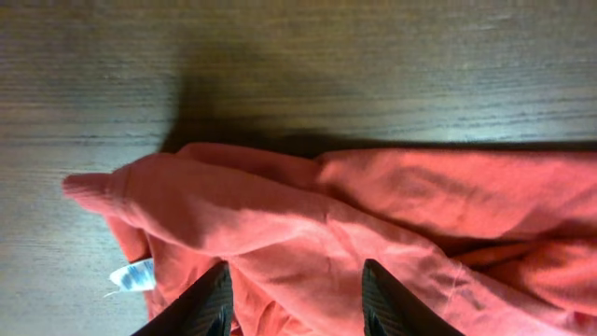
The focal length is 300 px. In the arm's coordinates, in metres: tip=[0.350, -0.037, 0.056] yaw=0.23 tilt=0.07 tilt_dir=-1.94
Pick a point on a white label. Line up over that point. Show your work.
White label: pixel (130, 274)
Where the gripper would land: (301, 202)
Offset right in the image ≈ -0.100 m
Offset up in the image ≈ -0.065 m
Image right, in the arm's axes = (cos(yaw), sin(yaw)) = (cos(0.23), sin(0.23)) = (0.974, 0.228)
Image up, in the arm's axes = (-sin(yaw), cos(yaw)) = (-0.228, 0.974)
Move = offset right · image right + offset up · image up = -0.100 · (0.974, 0.228) + (-0.065) · (-0.228, 0.974) = (-0.083, -0.086) m
Goal = tip + move = (0.350, -0.037) + (-0.083, -0.086) = (0.267, -0.123) m
Distance to move = √((-0.083)² + (-0.086)²) = 0.120 m
Already lined up (within 0.02 m)? 0.120 ≥ 0.02, so no
